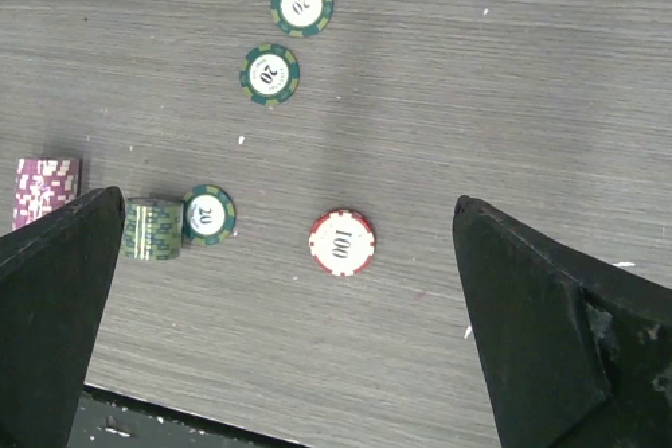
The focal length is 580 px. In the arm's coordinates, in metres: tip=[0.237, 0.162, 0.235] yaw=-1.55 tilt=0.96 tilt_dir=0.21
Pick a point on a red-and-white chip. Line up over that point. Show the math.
Red-and-white chip: at (340, 241)
Going straight down, the gripper lands at: (381, 187)
Error right in the image ~ -0.024 m
Error up in the image ~ -0.035 m
Image right, in the arm's axes = (cos(yaw), sin(yaw)) = (cos(-1.55), sin(-1.55)) = (0.021, -1.000)
Image up, in the arm's axes = (-sin(yaw), cos(yaw)) = (1.000, 0.021)
Move = error right * image right + error up * image up = -0.024 * (0.021, -1.000) + (-0.035) * (1.000, 0.021) = (-0.036, 0.023) m
New position = tip + move = (0.237, 0.162) + (-0.036, 0.023) = (0.201, 0.185) m
Length of the move = sqrt((-0.036)**2 + 0.023**2) = 0.043 m
Lined up before moving (within 0.02 m)? 0.043 >= 0.02, so no
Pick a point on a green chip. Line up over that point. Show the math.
Green chip: at (269, 67)
Going straight down, the gripper lands at: (381, 187)
Error right in the image ~ -0.072 m
Error up in the image ~ 0.077 m
Image right, in the arm's axes = (cos(yaw), sin(yaw)) = (cos(-1.55), sin(-1.55)) = (0.021, -1.000)
Image up, in the arm's axes = (-sin(yaw), cos(yaw)) = (1.000, 0.021)
Move = error right * image right + error up * image up = -0.072 * (0.021, -1.000) + 0.077 * (1.000, 0.021) = (0.075, 0.074) m
New position = tip + move = (0.237, 0.162) + (0.075, 0.074) = (0.312, 0.236) m
Length of the move = sqrt(0.075**2 + 0.074**2) = 0.105 m
Lined up before moving (within 0.02 m)? 0.105 >= 0.02, so no
